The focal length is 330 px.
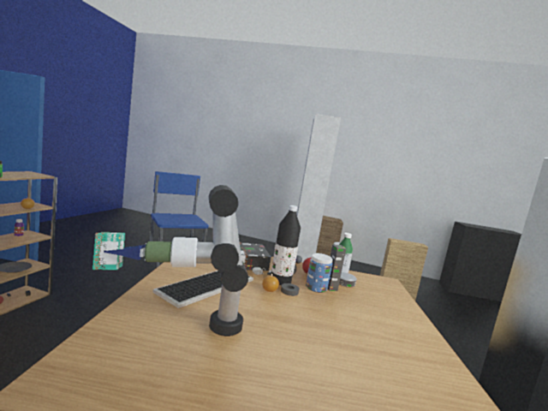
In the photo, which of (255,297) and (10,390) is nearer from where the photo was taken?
(10,390)

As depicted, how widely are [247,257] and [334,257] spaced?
1.183 feet

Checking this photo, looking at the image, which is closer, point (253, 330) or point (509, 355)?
point (253, 330)

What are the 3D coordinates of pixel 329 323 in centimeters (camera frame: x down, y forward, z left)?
(37.7, 104.3, -17.7)

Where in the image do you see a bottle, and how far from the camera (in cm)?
(286, 247), 125.1 cm

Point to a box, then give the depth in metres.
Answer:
[336, 266], 1.281 metres

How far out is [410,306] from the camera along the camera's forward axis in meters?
1.27

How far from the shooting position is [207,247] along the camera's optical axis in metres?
0.83

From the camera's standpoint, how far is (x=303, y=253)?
292.7cm

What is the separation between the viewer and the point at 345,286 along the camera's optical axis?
4.470ft

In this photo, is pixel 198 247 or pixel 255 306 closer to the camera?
pixel 198 247

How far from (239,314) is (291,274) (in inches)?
15.41

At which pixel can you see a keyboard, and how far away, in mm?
(192,289), 1083 mm

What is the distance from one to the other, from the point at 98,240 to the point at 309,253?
2303 mm

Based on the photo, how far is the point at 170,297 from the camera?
1016mm

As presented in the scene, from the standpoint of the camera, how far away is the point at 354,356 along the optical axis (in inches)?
34.82

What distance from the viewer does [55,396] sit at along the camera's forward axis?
0.61 metres

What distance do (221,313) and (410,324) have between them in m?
0.67

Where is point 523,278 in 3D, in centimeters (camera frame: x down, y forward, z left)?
(39.8, 177.1, -135.7)

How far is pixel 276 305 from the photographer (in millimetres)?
1108
